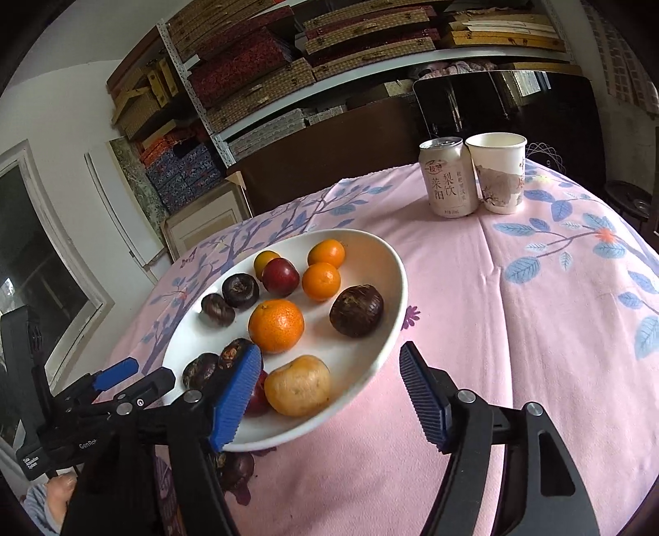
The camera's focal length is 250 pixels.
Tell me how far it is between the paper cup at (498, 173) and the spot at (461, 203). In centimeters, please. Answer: 6.1
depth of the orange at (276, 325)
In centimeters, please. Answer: 18.8
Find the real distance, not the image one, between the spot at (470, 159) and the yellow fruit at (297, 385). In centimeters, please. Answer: 27.9
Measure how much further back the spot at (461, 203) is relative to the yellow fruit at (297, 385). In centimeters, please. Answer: 12.2
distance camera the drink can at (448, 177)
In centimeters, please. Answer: 24.0
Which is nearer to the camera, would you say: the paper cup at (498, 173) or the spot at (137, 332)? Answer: paper cup at (498, 173)
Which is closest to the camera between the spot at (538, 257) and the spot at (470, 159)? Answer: spot at (538, 257)
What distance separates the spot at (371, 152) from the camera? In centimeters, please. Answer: 95.1
